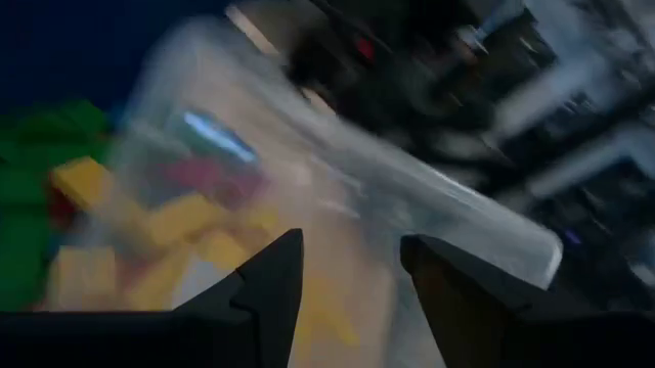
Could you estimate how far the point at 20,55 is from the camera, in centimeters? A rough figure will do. ~21 centimeters.
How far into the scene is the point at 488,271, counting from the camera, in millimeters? ~75 millimeters.
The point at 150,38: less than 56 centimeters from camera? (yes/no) Yes.
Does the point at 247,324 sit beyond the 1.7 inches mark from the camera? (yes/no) Yes.
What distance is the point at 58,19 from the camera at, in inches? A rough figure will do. ~8 inches.
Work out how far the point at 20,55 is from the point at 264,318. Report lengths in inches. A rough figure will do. ~10 inches.
